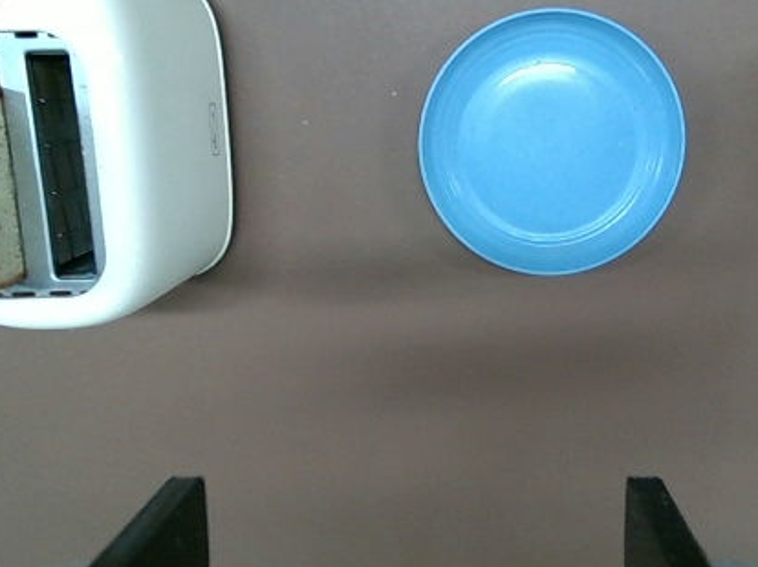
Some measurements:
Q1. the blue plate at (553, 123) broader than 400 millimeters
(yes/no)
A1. no

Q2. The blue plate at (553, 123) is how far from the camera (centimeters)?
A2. 54.5 centimeters

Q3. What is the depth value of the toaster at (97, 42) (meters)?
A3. 0.386 meters

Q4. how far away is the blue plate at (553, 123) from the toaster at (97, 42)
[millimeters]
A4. 313 millimeters

